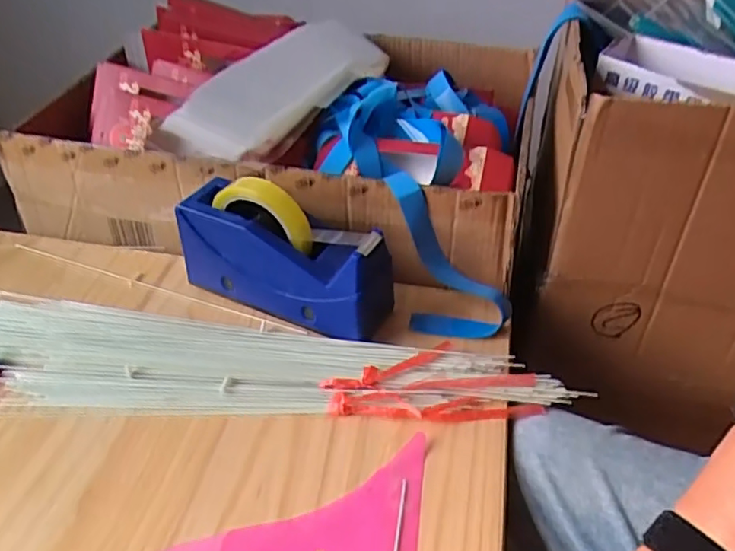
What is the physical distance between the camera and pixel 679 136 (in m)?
0.495

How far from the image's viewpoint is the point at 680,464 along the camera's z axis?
0.443 m

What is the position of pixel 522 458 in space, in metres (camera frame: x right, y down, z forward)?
(0.120, 0.142, 0.470)

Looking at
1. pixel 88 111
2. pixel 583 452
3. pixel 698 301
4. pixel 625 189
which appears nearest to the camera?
pixel 583 452

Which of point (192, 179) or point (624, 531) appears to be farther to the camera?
point (192, 179)

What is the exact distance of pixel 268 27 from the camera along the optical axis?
901mm

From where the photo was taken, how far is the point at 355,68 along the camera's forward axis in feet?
2.586

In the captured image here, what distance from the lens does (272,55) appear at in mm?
804

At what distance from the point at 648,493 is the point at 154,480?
359mm

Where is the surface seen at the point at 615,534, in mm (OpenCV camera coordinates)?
(171, 178, 415)

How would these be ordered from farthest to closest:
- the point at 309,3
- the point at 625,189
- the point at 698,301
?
the point at 309,3, the point at 698,301, the point at 625,189

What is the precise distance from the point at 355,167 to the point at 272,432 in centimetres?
31.3

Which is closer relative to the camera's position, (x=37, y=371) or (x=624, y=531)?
(x=624, y=531)

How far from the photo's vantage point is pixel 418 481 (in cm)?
44.7

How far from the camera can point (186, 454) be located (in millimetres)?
471

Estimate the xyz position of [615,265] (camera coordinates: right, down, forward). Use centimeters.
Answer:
(24.3, -1.0, 59.2)

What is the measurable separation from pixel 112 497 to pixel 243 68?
1.791 feet

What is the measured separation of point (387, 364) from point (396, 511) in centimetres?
13.0

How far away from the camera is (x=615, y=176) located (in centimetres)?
52.0

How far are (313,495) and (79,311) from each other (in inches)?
12.30

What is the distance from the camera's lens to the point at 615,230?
56.4cm

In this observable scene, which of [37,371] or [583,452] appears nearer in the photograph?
[583,452]
